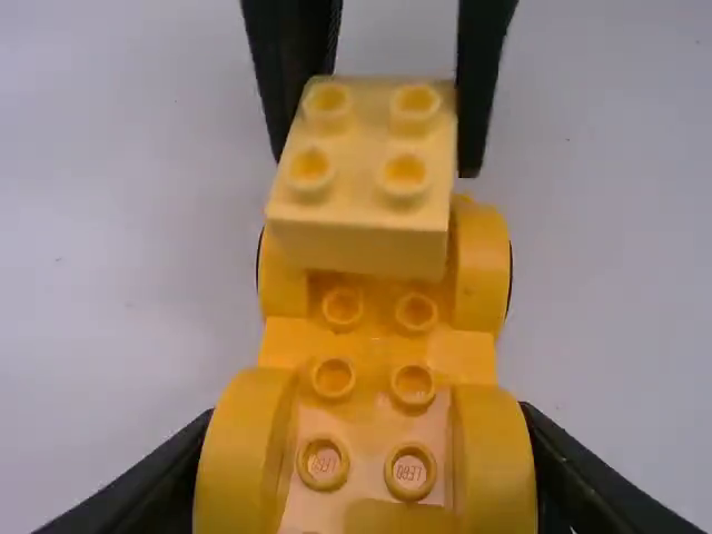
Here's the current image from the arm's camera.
Determine whether the pale yellow block at (367,184) is positioned at a distance of less than 20 centimetres from the camera.
Yes.
Determine whether the spot at (336,295) is positioned at a distance of less than 7 centimetres from the camera.
No.
Determine whether the spot at (85,455) is positioned at a distance of less than 6 centimetres from the camera.
No.
